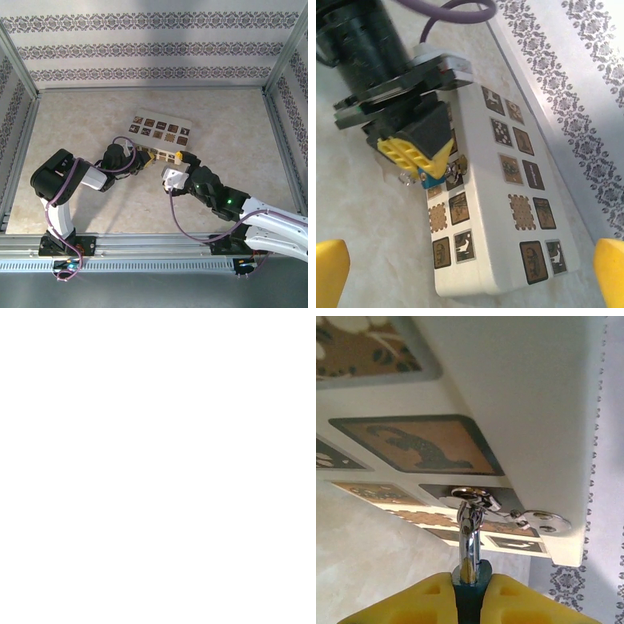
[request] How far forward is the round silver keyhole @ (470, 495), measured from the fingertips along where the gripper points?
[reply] 0.005 m
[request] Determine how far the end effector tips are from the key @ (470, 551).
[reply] 0.017 m
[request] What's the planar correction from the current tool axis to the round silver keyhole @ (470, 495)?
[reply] right by 0.000 m and up by 0.030 m
